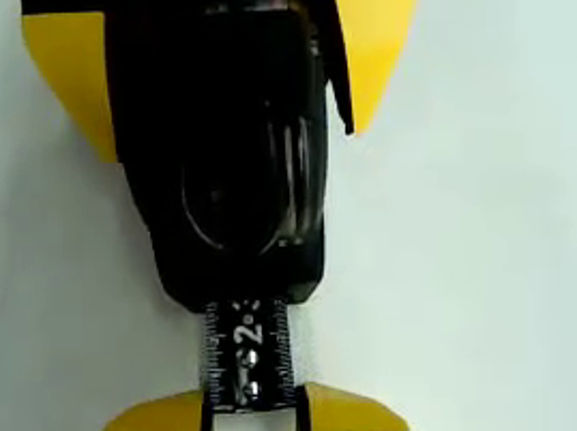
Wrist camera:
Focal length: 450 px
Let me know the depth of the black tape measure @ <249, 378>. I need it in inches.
4.5 inches
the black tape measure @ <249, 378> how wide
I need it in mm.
23 millimetres
